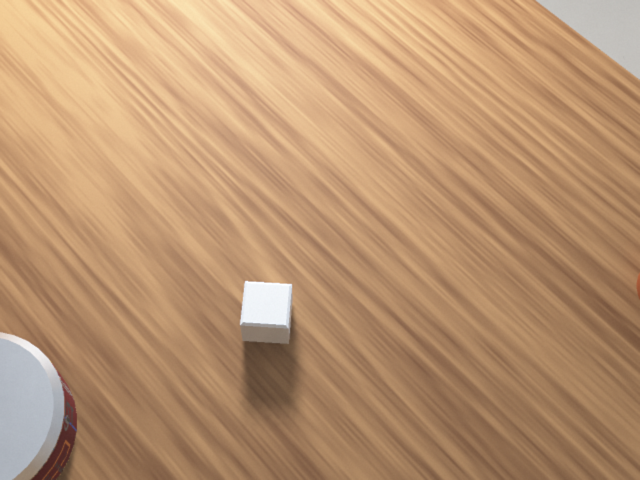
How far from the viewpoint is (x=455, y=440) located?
440mm

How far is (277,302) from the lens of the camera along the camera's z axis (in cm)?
44.7

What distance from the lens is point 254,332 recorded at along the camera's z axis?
0.449m

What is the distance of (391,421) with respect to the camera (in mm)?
444

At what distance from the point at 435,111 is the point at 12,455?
303mm

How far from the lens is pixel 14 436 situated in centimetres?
40.2

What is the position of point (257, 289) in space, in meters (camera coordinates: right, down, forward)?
(-0.032, 0.025, 0.450)

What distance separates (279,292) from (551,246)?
0.157m

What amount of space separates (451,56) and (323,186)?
0.408 feet

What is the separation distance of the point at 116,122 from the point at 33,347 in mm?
158

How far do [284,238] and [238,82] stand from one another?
0.111 metres

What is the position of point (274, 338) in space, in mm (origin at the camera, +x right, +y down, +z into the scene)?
(-23, 51, 455)

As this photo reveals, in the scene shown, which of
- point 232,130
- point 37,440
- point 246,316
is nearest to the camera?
point 37,440

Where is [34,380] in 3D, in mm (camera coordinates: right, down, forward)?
(-134, 66, 414)

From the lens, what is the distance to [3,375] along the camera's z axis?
415 mm

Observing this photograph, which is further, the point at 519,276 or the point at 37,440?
the point at 519,276

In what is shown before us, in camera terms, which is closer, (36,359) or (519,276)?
(36,359)

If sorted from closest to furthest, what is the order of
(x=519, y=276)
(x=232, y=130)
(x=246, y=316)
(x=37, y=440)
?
(x=37, y=440), (x=246, y=316), (x=519, y=276), (x=232, y=130)

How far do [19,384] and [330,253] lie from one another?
0.573ft

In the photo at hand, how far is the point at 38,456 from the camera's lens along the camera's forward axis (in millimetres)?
399

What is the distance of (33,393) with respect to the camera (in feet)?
1.350

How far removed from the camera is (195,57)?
0.548 meters
